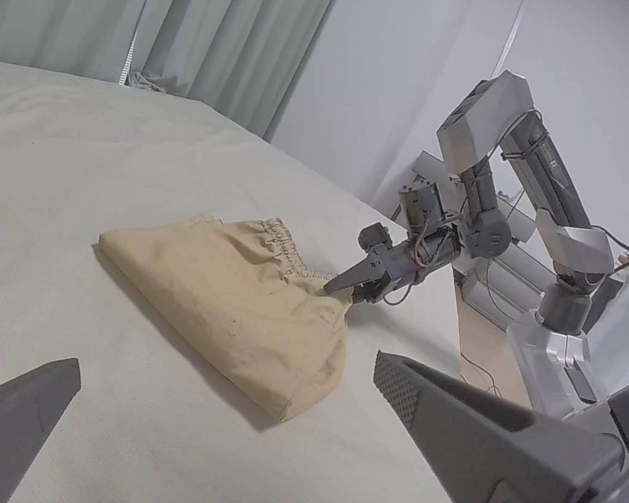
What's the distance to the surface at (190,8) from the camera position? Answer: 1.07 metres
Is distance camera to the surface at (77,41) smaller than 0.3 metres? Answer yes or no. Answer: no
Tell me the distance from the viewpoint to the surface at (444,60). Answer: 2.25 metres
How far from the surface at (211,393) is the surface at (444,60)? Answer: 2.81 metres
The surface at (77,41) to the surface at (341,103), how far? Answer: 1.71 metres
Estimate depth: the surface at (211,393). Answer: 0.25 metres
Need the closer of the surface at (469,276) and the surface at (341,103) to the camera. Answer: the surface at (341,103)
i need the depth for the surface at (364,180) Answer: 2.28 metres
